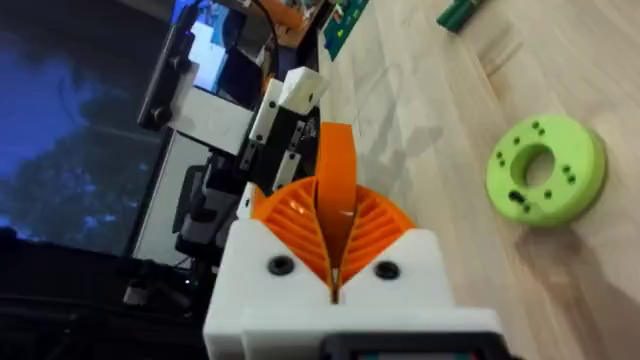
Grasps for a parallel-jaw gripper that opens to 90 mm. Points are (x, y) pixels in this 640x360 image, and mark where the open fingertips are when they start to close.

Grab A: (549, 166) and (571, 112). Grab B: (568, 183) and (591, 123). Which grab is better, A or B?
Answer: A

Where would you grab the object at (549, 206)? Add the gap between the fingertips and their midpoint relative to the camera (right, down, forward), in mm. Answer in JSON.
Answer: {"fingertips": [[542, 166], [587, 233]], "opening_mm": 65, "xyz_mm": [180, 16, 275]}

